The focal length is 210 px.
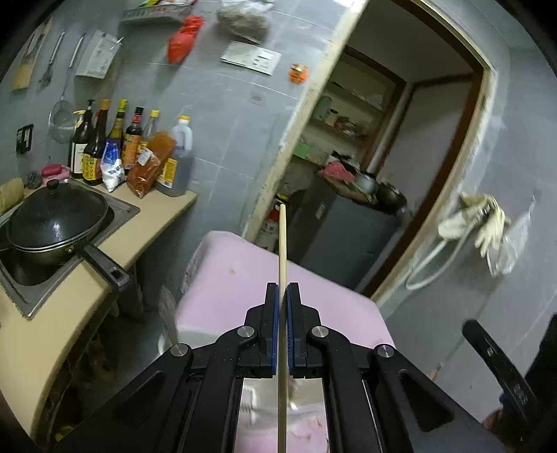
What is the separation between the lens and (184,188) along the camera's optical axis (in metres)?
0.65

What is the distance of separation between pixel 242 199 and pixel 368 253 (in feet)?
3.04

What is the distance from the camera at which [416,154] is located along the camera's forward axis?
3.954 ft

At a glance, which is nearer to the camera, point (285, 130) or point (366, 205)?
point (285, 130)

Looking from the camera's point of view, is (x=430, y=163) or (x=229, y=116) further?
(x=430, y=163)

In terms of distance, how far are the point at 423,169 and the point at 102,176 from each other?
5.256 feet

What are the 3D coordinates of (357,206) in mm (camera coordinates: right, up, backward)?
(428, 160, -1121)

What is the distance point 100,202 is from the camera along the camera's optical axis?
399mm

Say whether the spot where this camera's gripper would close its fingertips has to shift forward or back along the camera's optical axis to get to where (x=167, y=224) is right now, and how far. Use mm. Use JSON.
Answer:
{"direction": "forward", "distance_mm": 381}

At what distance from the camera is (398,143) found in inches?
58.36

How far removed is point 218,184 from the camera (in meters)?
0.70

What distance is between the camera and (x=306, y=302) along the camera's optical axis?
17.92 inches

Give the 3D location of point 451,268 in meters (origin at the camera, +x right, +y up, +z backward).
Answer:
(0.758, -0.149, -0.710)

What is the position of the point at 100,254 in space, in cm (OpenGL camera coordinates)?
(-29.4, -3.1, -25.8)

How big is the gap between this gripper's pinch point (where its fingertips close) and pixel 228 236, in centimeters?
44.9

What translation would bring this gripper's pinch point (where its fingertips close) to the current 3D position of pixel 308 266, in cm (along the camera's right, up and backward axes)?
(17.5, -16.0, -117.4)

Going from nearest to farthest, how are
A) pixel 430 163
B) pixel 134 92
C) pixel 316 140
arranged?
pixel 134 92 → pixel 430 163 → pixel 316 140

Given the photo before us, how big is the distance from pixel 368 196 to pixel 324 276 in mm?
576

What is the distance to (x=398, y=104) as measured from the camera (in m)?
1.50

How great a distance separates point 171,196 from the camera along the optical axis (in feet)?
2.01

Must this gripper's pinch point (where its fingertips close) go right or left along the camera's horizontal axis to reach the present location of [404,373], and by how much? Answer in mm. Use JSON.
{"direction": "right", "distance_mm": 43}

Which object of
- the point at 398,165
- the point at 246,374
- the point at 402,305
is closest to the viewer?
the point at 246,374

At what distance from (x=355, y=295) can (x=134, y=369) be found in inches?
39.48

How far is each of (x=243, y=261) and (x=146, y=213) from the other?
11.88 inches

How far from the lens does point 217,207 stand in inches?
29.21

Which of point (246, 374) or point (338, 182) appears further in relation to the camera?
point (338, 182)

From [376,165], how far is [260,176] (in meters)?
1.50
